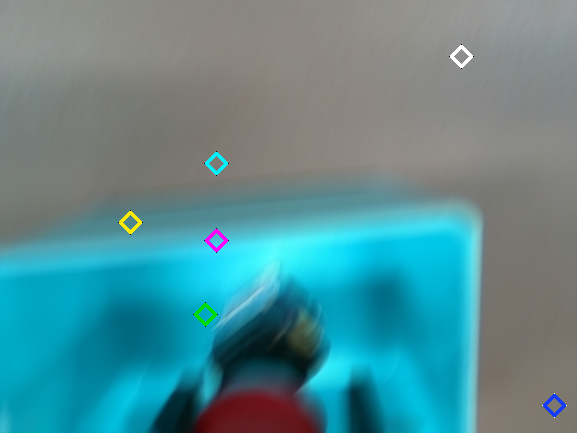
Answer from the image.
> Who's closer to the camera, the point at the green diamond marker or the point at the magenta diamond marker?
the point at the magenta diamond marker
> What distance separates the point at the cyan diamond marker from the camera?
18.8 cm
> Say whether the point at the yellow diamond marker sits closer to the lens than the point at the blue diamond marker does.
yes
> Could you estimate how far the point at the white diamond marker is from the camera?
17.7 cm
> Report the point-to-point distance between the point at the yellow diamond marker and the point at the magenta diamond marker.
4.6 cm
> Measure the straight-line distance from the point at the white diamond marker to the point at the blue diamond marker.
17.6 cm
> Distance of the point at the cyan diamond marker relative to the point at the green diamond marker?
6.8 cm
